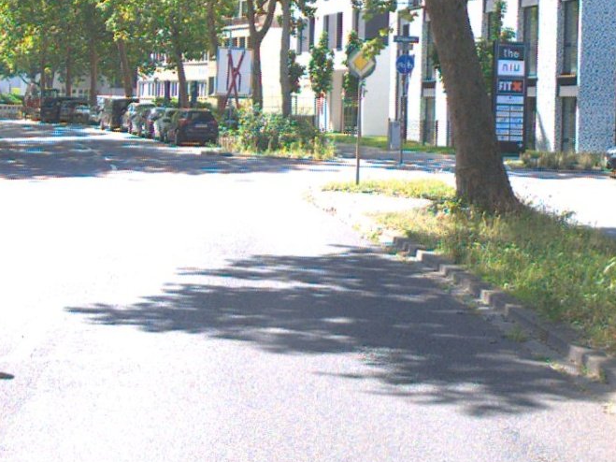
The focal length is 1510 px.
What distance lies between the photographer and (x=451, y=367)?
31.5 ft

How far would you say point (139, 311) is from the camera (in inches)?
476

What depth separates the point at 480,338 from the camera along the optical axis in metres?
10.7

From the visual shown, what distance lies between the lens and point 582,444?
739 cm

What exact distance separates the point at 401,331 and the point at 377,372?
183cm

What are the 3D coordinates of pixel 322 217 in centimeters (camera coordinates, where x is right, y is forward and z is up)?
(23, 2290, 20)

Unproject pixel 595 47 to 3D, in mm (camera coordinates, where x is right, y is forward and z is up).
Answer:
(10805, 56680, 6588)

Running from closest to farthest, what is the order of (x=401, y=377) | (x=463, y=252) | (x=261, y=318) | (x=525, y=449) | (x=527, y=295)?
1. (x=525, y=449)
2. (x=401, y=377)
3. (x=261, y=318)
4. (x=527, y=295)
5. (x=463, y=252)

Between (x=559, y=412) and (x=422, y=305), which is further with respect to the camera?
(x=422, y=305)

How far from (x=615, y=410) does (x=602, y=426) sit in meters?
0.49

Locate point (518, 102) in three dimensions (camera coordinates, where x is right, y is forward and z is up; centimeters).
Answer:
(743, 5334, 434)

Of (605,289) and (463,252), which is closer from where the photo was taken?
(605,289)

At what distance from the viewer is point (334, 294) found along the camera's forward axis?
13.3 metres

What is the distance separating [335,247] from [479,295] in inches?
185

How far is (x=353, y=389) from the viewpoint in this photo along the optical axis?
8752 mm

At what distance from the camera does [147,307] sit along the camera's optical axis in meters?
12.3

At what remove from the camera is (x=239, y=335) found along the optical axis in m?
10.8

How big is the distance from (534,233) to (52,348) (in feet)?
31.0

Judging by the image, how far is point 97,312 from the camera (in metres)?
12.0

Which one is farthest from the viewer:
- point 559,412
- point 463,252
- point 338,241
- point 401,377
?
point 338,241

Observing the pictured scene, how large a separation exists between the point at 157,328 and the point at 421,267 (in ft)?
16.6

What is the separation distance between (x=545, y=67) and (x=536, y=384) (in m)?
51.9

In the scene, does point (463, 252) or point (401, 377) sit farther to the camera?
point (463, 252)
